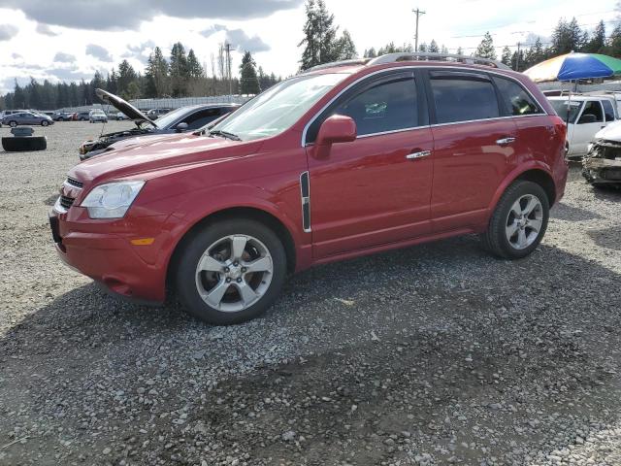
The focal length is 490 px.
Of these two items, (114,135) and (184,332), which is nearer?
(184,332)

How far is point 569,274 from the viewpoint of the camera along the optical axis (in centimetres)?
466

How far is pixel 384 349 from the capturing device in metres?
3.29

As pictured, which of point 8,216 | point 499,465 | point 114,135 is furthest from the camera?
point 114,135

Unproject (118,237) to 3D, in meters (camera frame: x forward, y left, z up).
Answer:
(3.21, 1.25, -0.03)

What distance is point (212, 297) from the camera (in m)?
3.50

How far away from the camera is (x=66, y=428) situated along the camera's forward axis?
254 cm

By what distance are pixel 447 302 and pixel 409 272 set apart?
710mm

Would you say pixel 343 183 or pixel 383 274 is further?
pixel 383 274

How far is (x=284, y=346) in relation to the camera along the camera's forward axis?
335 cm

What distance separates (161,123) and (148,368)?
22.6ft

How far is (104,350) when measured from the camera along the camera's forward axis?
330 cm

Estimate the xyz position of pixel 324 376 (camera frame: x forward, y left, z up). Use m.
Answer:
(2.99, -0.09, -0.87)

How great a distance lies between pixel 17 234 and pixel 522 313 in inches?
233

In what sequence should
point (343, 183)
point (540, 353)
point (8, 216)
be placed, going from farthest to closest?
point (8, 216), point (343, 183), point (540, 353)

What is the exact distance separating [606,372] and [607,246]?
10.0 ft

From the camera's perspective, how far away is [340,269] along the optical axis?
15.7 ft

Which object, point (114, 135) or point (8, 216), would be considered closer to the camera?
point (8, 216)

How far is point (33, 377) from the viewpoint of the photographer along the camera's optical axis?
3012mm

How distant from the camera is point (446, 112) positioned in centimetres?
438

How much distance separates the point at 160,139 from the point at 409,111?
225 cm

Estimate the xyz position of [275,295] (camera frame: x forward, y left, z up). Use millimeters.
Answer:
(3715, 268, -474)

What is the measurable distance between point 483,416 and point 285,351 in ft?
4.22
